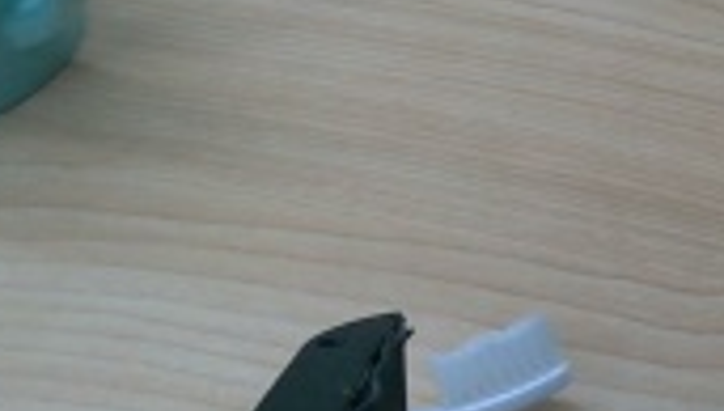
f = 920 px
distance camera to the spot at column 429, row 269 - 0.20 m
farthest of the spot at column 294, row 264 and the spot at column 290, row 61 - the spot at column 290, row 61
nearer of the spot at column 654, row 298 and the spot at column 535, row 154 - the spot at column 654, row 298
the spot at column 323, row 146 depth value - 0.24 m
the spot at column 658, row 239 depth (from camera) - 0.19 m
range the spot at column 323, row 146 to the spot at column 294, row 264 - 0.04 m
